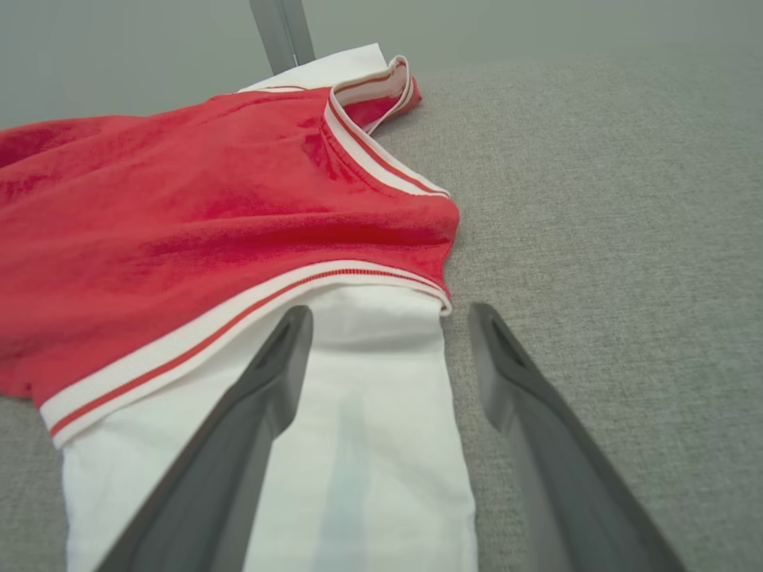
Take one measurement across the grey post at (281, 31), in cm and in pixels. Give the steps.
Real span ≈ 7.2 cm
Edge pixels: (260, 38), (307, 23)
Span in the image = sqrt((307 - 260)^2 + (38 - 23)^2) = 49 px
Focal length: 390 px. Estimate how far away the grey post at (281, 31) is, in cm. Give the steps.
Depth = focal length * real span / span in the image = 390 * 7.2 / 49 = 57.3 cm
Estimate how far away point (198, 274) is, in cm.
16.7
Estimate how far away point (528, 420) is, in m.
0.07
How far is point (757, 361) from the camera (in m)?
0.13
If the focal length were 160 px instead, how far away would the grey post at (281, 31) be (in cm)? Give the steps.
Depth = focal length * real span / span in the image = 160 * 7.2 / 49 = 23.5 cm
